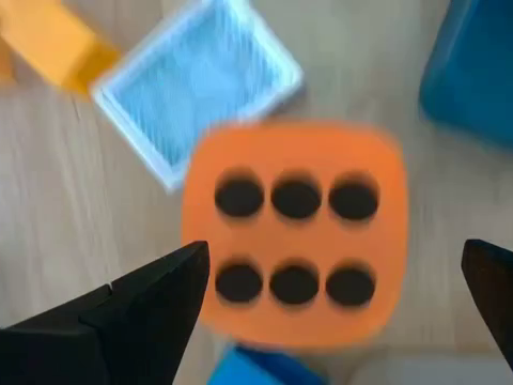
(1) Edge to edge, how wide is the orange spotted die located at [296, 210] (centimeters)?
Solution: Approximately 7.5cm.
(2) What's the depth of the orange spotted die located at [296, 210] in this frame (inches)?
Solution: Around 4.5in.
